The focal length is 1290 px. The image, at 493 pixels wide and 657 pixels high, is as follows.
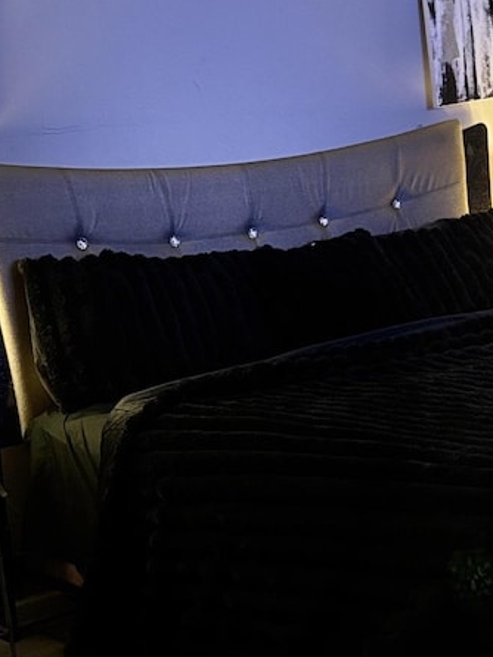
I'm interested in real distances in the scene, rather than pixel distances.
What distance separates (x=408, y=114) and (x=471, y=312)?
2.98 feet

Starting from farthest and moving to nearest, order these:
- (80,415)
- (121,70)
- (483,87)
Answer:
(483,87)
(121,70)
(80,415)

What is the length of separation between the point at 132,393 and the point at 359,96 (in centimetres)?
154

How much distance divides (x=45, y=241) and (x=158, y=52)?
712 mm

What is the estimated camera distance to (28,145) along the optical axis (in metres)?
3.36

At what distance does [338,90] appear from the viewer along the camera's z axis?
4.01 meters

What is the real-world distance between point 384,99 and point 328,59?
0.26 m

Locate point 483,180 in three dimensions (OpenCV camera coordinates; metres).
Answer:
(0.75, -0.46, 4.20)

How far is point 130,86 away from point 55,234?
1.80 ft

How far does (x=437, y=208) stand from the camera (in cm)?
397

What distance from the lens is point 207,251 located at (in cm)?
344

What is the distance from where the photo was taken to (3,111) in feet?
10.9

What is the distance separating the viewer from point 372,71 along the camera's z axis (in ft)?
13.5

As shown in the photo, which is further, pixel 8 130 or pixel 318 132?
pixel 318 132

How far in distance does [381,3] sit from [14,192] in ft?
5.01

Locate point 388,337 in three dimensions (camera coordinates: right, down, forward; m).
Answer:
(0.34, 0.02, 3.14)

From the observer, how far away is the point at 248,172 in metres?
3.59

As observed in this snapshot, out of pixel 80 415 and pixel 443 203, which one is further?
pixel 443 203

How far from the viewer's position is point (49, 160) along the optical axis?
3388 mm

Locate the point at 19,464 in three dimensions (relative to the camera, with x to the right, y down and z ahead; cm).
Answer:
(-57, 34, 323)

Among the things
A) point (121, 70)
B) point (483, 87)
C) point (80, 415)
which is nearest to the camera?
point (80, 415)

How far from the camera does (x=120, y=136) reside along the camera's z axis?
11.5 feet
